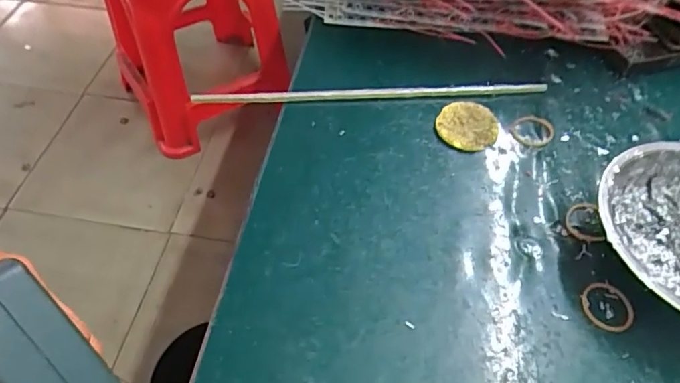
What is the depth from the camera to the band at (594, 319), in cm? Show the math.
Edges: (581, 307), (633, 307)
True size parallel to the image plane ≈ 3.0 cm
Size in pixels = 633 - 581 = 52 px
Focal length ≈ 500 px
Distance from the camera = focal length * true size / size in pixels = 500 * 3.0 / 52 = 28.8 cm
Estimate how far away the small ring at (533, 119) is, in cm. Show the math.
Edges: (509, 131), (554, 131)
True size parallel to the image plane ≈ 3.3 cm
Size in pixels = 554 - 509 = 45 px
Distance from the camera = focal length * true size / size in pixels = 500 * 3.3 / 45 = 36.7 cm
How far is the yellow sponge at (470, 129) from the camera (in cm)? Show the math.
Edges: (434, 126), (499, 126)
True size parallel to the image plane ≈ 4.8 cm
Size in pixels = 499 - 434 = 65 px
Distance from the camera = focal length * true size / size in pixels = 500 * 4.8 / 65 = 36.9 cm
